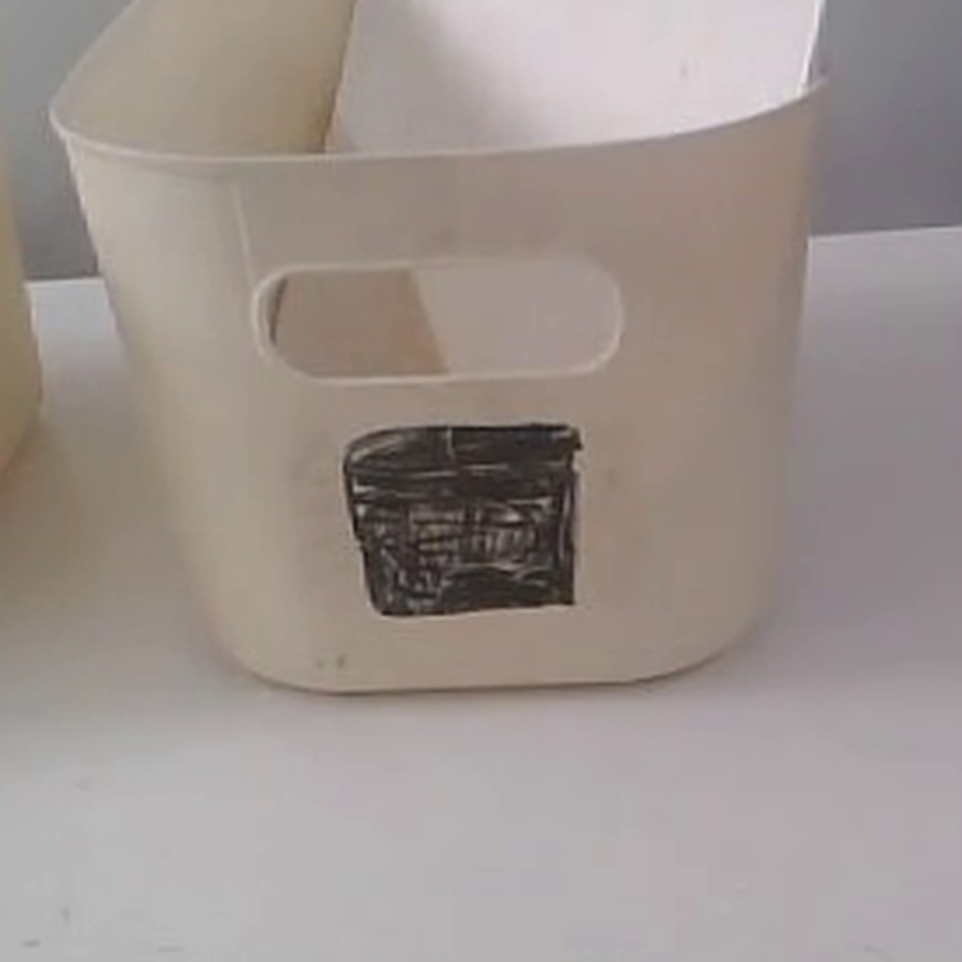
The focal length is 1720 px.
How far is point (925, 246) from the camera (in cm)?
69.0
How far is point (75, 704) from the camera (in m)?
0.47
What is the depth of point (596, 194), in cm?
34.2
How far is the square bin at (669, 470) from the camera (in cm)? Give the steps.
Physical span ≈ 15.4 cm
Edge pixels: (117, 318), (799, 318)
Span in the image = 799 - 117 = 682 px
Distance = focal length × physical span / span in the image = 1720 × 15.4 / 682 = 38.8 cm
